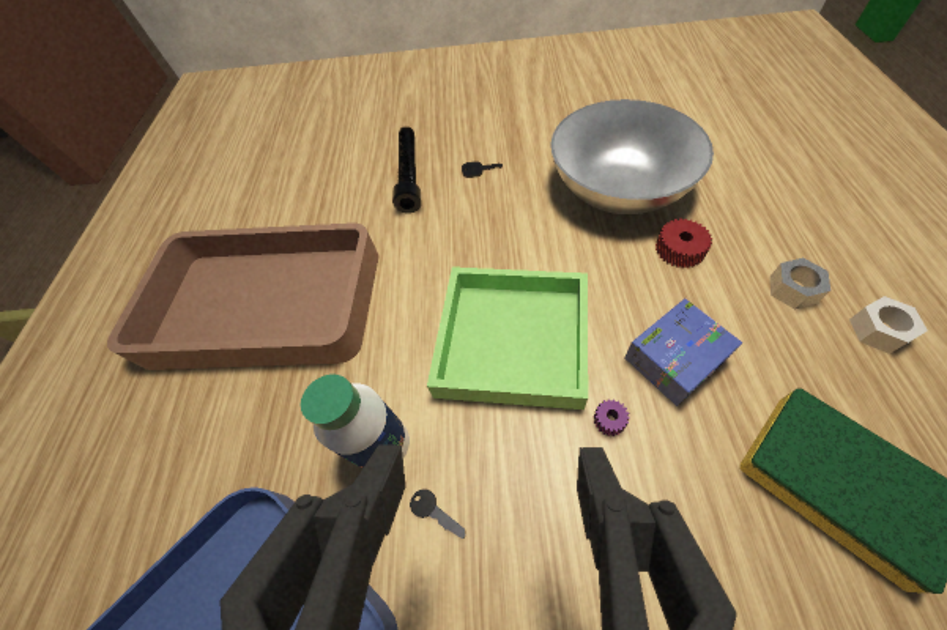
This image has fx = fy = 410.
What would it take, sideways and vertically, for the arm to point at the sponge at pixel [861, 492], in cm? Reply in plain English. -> In the plane at right angles to the fingers, the tool must move to align with the sponge at pixel [861, 492] by 23 centimeters right and 9 centimeters down.
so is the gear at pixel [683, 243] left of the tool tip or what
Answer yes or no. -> No.
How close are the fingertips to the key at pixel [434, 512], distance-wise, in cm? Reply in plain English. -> From the fingertips, the distance to the key at pixel [434, 512] comes to 16 centimeters.
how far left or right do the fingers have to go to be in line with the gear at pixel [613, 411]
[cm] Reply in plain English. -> The left/right gap between the gripper fingers and the gear at pixel [613, 411] measures 9 centimeters right.
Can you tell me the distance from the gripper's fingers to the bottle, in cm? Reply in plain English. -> The distance separating the bottle from the fingertips is 12 centimeters.
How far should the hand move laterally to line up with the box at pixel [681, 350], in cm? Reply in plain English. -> Measured sideways from the fingers, the position of the box at pixel [681, 350] is 14 centimeters right.
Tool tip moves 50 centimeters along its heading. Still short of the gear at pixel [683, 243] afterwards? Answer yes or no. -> No.
